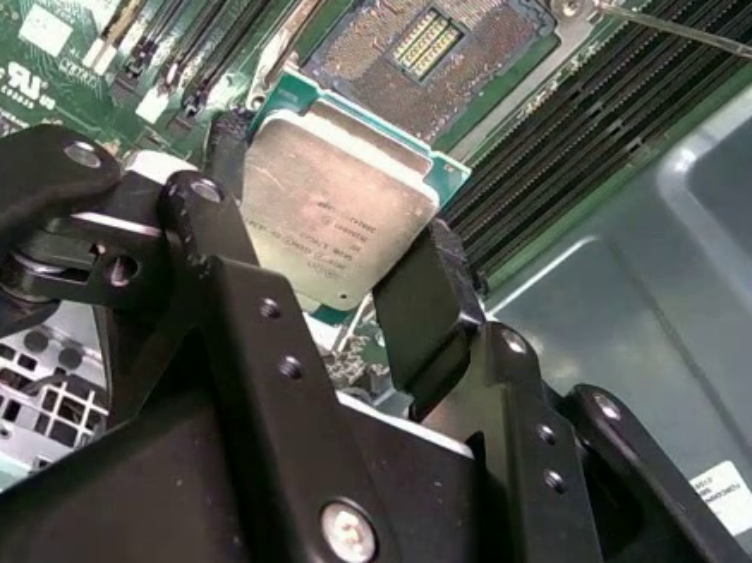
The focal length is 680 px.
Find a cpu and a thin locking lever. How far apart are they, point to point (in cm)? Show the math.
Cpu: at (339, 215), depth ≈ 14.8 cm
Thin locking lever: at (711, 38), depth ≈ 16.2 cm
Gap across the image ≈ 10.1 cm
Depth gap = 16.2 - 14.8 = 1.4 cm
Straight-line distance = √(gap across the image² + depth gap²) = √(10.1² + 1.4²) = 10.2 cm
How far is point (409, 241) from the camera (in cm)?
15.2
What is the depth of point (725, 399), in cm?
17.2
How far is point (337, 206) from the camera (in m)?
0.146
